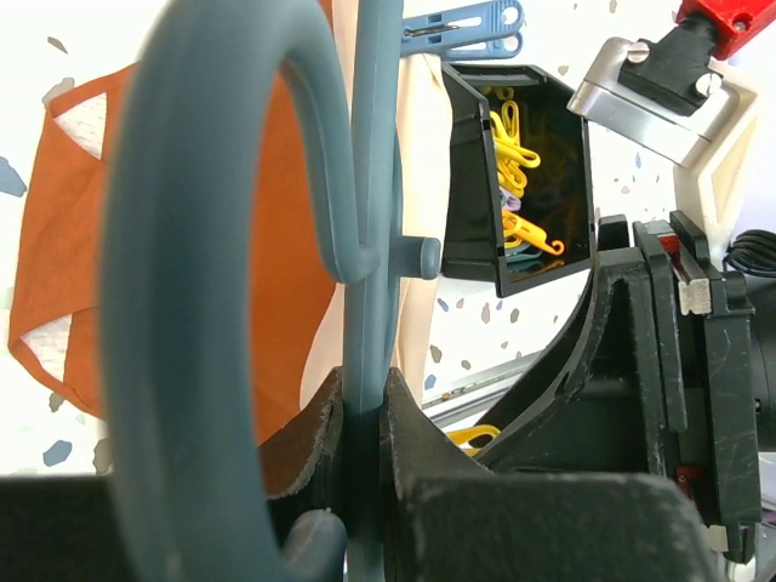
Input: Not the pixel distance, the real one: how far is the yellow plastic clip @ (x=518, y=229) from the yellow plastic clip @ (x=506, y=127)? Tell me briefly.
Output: 10.0 cm
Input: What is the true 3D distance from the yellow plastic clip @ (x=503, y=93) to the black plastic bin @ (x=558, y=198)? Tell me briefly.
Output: ~10.5 cm
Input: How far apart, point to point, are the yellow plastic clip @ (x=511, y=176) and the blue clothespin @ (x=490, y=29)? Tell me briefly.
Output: Around 26.4 cm.
